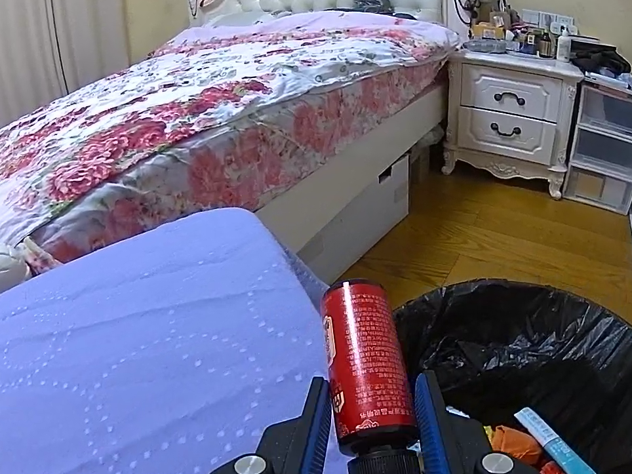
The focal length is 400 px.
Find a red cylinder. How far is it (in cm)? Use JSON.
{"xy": [375, 423], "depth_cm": 10.2}
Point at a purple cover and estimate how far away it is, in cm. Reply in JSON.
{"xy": [149, 358], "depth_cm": 19.5}
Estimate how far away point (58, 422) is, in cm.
16.0
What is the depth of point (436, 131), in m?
1.56
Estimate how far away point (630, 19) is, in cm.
124.0
